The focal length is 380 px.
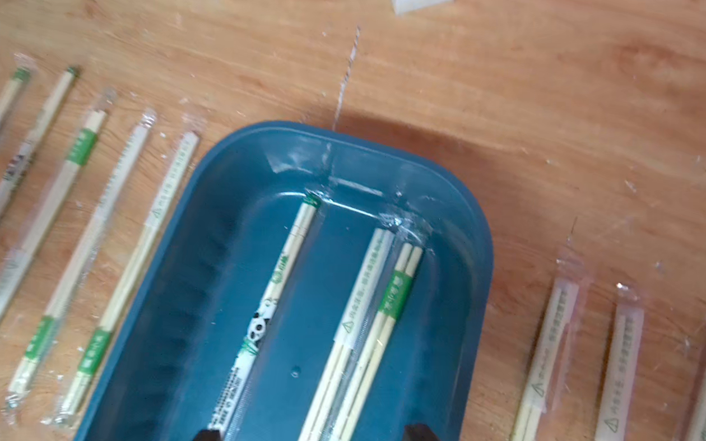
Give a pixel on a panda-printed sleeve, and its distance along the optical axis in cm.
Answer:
[268, 311], 23.7 cm

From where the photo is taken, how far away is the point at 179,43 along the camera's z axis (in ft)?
1.026

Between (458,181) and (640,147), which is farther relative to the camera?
(640,147)

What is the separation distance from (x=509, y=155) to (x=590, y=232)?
68mm

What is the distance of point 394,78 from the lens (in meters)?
0.297

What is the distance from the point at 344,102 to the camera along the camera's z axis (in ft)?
0.955

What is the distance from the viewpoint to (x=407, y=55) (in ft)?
0.993

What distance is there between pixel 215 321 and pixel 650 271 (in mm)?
273

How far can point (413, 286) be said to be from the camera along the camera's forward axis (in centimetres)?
24.4

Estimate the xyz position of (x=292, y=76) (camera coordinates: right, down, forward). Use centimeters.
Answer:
(-5.0, -10.7, 30.1)

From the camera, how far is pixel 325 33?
31.2 cm

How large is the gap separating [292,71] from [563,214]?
0.219m

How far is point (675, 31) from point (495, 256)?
0.211 meters

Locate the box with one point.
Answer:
(461, 311)

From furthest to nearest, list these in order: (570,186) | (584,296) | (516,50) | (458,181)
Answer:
(516,50) > (570,186) > (584,296) > (458,181)

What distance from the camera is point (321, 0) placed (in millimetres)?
322

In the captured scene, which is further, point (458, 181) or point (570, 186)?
point (570, 186)

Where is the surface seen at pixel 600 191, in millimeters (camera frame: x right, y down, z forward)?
(160, -17, 267)

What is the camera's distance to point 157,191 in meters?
0.272
